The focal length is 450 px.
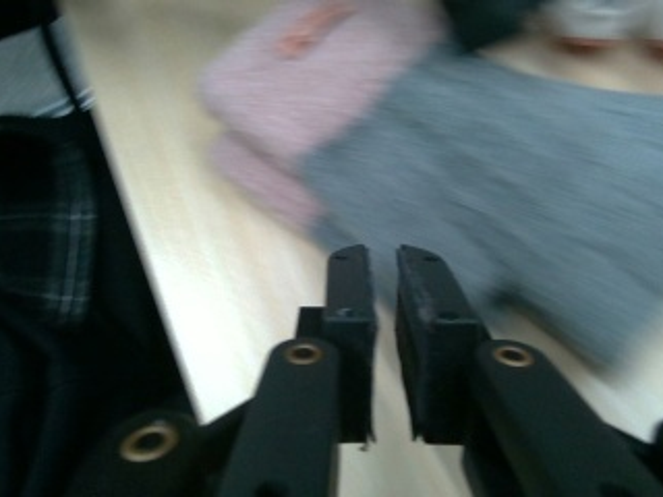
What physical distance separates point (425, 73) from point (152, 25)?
0.484 feet

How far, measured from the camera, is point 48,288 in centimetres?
24.4

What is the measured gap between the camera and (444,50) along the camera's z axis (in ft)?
0.570

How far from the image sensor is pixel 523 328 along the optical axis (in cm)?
12.0

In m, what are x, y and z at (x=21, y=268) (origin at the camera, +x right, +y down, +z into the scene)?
(-0.170, 0.011, 0.247)

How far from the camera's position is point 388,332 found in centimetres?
13.3

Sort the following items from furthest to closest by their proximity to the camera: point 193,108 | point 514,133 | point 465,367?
point 193,108 → point 514,133 → point 465,367

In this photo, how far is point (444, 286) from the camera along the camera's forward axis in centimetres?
7.9

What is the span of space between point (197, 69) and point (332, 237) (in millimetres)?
115

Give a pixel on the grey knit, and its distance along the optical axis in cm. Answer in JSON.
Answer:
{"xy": [543, 168], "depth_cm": 13.9}

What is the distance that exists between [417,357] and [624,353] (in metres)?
0.087

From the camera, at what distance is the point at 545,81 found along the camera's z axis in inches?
6.49

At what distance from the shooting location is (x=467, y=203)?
13.7 centimetres

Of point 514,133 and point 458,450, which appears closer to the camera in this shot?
point 458,450

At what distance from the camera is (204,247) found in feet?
0.544

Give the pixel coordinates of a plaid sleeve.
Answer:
(11, 237)

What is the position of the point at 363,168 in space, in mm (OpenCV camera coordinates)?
(11, -28, 159)

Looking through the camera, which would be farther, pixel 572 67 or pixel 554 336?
pixel 572 67

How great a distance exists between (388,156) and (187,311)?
0.290 ft
